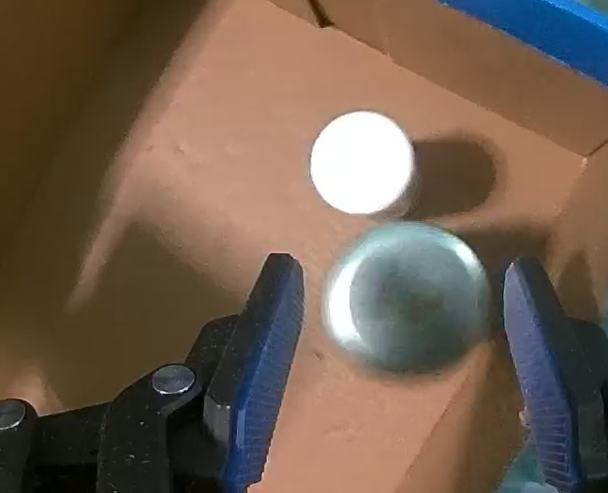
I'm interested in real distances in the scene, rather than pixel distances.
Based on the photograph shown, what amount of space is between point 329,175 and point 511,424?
0.295 ft

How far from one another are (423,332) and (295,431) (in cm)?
9.9

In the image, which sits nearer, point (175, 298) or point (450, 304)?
point (450, 304)

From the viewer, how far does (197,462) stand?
7.7cm

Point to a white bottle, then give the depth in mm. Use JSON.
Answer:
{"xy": [360, 164], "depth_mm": 171}

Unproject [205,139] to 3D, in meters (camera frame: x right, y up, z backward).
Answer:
(-0.043, 0.045, -0.245)

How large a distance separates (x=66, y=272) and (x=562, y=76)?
0.750 ft

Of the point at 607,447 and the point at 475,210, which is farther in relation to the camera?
the point at 475,210

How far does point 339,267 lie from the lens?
0.549ft

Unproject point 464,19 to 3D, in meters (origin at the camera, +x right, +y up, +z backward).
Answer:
(0.041, 0.059, -0.139)

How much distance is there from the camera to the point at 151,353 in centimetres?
24.9

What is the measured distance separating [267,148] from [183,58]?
2.37 inches

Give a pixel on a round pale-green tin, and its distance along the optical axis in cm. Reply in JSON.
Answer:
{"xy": [408, 308], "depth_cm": 15.9}

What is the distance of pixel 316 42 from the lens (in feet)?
0.767

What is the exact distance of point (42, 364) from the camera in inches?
10.42

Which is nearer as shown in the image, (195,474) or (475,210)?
(195,474)

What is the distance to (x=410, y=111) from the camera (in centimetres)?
22.3

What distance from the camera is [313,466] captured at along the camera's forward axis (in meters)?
0.230

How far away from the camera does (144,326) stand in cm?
25.0
